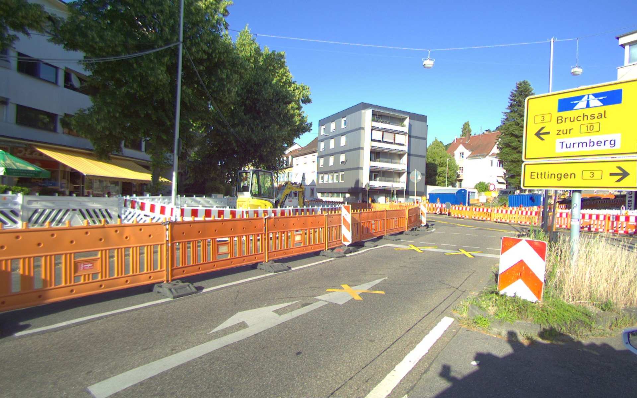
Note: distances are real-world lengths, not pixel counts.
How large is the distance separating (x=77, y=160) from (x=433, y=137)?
65037mm

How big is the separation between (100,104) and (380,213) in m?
10.4

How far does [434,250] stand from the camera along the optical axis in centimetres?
920

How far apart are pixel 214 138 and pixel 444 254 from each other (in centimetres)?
1295

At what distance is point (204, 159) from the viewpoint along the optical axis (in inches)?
714

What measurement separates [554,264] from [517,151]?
302 centimetres

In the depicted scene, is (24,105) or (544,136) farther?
(24,105)

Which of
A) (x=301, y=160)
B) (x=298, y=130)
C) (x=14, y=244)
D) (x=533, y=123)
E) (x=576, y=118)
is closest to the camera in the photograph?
(x=14, y=244)

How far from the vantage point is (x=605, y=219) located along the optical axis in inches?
755

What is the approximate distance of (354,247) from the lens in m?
9.35

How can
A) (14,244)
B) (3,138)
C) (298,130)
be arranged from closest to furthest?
(14,244) < (3,138) < (298,130)

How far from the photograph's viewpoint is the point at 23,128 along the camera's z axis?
689 inches

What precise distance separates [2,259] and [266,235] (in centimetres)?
415

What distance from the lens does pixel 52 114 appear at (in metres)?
19.1

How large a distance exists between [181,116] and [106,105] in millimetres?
2489

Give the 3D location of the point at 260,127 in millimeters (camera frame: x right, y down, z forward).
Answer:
(-3193, -3780, 17271)

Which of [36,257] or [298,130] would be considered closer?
[36,257]

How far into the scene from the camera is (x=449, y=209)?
31.6 meters

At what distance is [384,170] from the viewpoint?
161 feet

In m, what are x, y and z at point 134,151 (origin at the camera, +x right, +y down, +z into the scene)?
(-14.61, -3.76, 25.54)

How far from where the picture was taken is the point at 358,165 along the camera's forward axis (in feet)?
154

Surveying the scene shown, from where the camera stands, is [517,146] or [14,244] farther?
[517,146]

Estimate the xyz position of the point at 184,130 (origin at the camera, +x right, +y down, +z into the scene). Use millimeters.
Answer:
(-5862, -2940, 14005)
